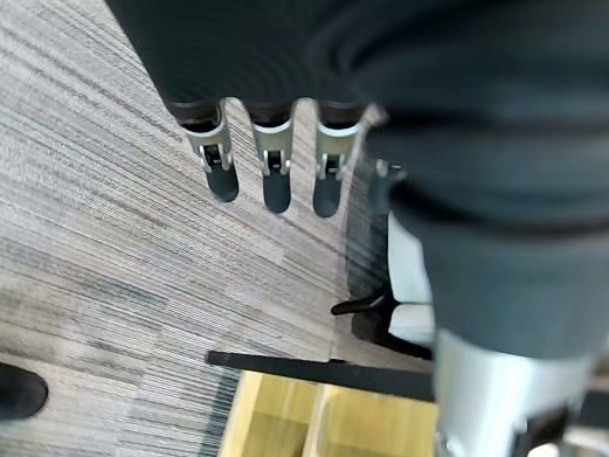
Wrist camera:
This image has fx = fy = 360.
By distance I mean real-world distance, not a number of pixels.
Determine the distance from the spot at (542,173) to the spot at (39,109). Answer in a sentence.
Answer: My estimate is 650 millimetres.
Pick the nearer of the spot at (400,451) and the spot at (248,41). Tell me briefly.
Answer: The spot at (248,41), by the look of it.
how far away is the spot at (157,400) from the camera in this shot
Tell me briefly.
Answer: Roughly 545 millimetres.
